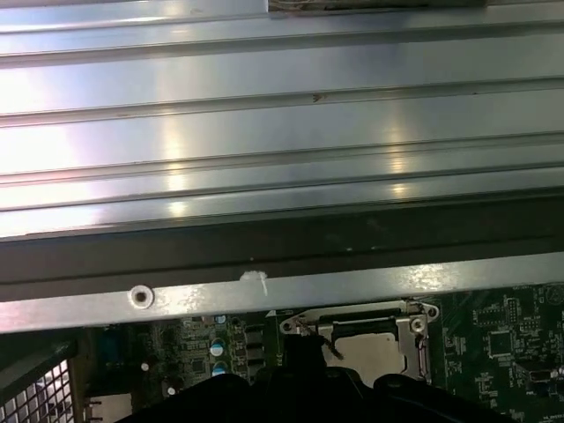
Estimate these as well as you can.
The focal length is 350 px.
From the look of it, the point at <168, 56> is 239mm from the camera.
The distance from the camera to the point at <174, 258> is 71mm.
Out of the point at <368, 158> and the point at <384, 246>, closest to the camera is the point at <384, 246>.
The direct distance between the point at <368, 158> and the point at <168, 56> works out to 158mm.
Of the point at <233, 193> and the point at <16, 293>, the lower depth value goes to the point at <16, 293>.
